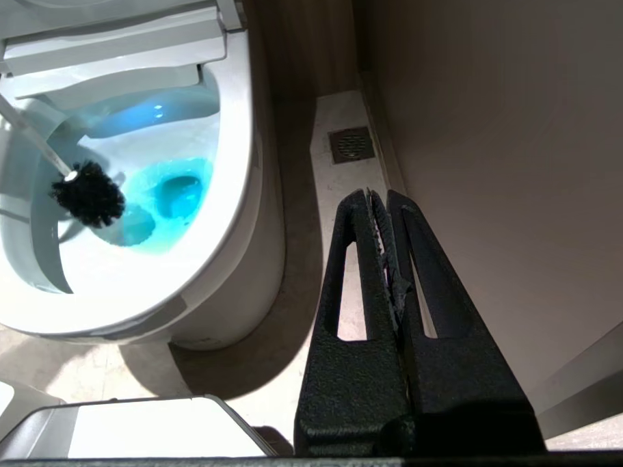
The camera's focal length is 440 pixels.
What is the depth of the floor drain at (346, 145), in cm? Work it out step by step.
True size ≈ 9.8 cm
Endpoints: (331, 148), (370, 141)
Size in pixels = √((370 − 331)² + (148 − 141)²) = 40 px
Depth = focal length × true size ÷ size in pixels = 440 × 9.8 ÷ 40 = 107.8 cm
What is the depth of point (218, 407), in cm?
53.3
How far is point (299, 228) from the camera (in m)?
0.973
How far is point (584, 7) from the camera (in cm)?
19.0
